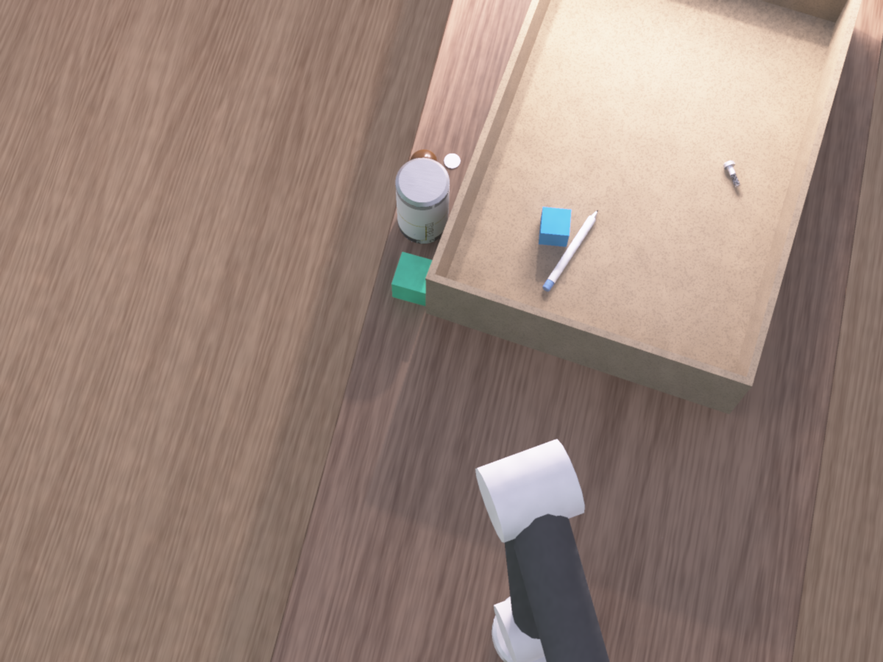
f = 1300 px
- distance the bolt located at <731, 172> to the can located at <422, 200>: 0.43 m
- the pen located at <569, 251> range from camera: 1.67 m
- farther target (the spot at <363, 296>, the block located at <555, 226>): the spot at <363, 296>
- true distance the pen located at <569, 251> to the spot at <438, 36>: 1.25 m
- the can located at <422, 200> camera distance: 1.57 m
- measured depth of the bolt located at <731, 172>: 1.71 m
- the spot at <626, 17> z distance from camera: 1.80 m
